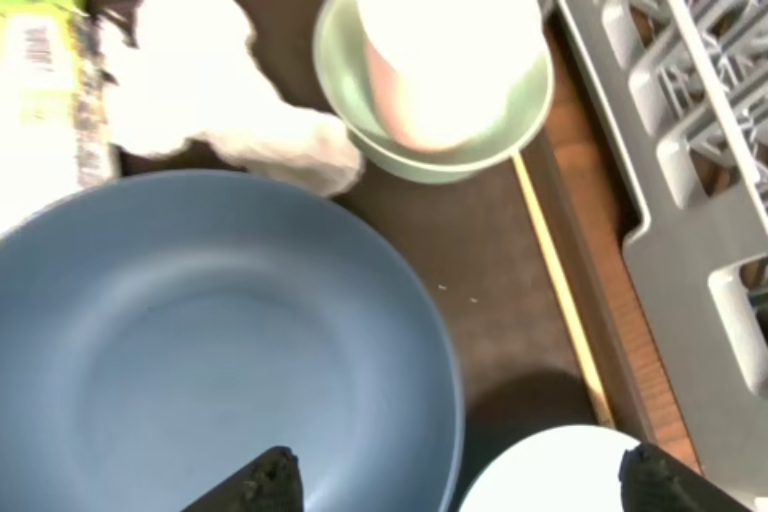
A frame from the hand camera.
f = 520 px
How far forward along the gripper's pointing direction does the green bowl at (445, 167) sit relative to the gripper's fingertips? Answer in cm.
18.2 cm
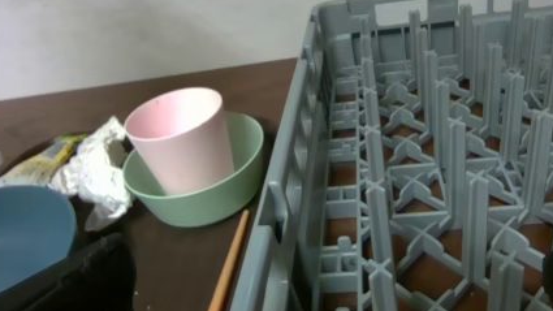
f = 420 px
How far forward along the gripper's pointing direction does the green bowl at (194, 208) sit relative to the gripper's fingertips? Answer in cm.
18.5 cm
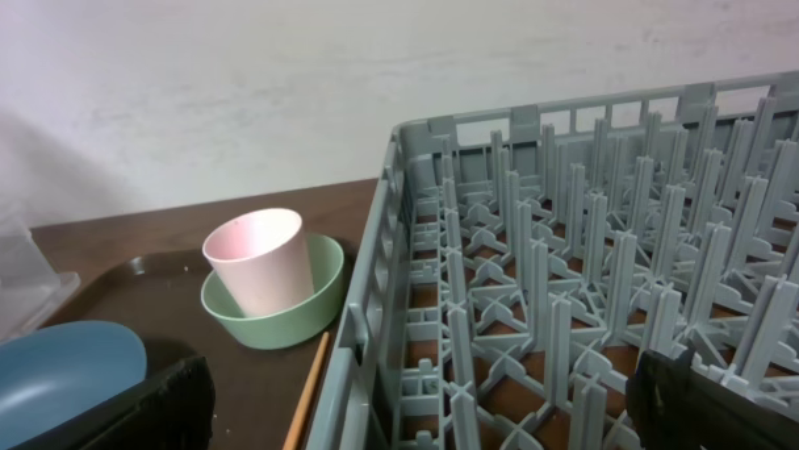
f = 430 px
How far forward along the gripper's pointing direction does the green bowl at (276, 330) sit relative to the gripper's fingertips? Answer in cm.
18.6 cm
